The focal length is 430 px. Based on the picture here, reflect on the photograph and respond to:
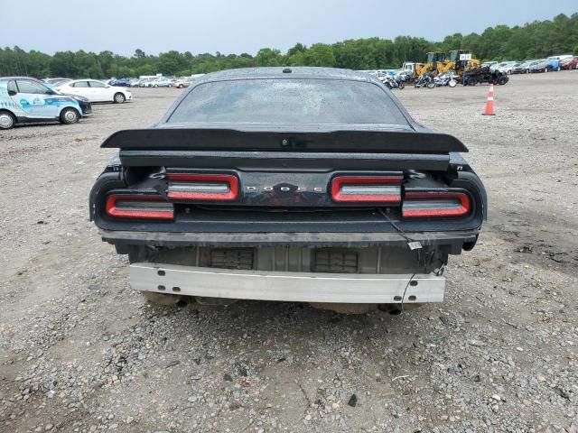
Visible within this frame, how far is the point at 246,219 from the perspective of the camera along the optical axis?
2324mm

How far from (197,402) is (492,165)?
682 centimetres

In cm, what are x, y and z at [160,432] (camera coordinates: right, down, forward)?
(-64, 107, 214)

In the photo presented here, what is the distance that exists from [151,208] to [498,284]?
2796mm

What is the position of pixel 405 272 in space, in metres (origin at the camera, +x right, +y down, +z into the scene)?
(0.66, 0.32, 2.46)

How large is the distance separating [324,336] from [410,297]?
2.58ft

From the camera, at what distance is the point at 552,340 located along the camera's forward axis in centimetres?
281

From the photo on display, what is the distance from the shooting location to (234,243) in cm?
223

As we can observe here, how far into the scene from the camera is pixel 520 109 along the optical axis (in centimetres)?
1507

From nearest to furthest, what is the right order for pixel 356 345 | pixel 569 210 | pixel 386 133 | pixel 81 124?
pixel 386 133, pixel 356 345, pixel 569 210, pixel 81 124

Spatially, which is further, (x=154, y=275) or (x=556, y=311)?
(x=556, y=311)

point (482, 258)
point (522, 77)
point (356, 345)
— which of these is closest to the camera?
point (356, 345)

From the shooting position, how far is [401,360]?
265 centimetres

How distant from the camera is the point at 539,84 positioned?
3041 cm

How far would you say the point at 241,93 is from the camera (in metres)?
3.39

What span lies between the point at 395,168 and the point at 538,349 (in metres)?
1.57

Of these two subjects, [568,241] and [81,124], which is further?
[81,124]

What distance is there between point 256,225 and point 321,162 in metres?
0.48

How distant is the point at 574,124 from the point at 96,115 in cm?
1749

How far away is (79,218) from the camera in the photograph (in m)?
5.24

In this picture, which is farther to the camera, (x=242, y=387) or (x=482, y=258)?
(x=482, y=258)

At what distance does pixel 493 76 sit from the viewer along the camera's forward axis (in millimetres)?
32969

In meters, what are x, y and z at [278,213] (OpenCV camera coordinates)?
(-0.06, -0.02, 2.35)
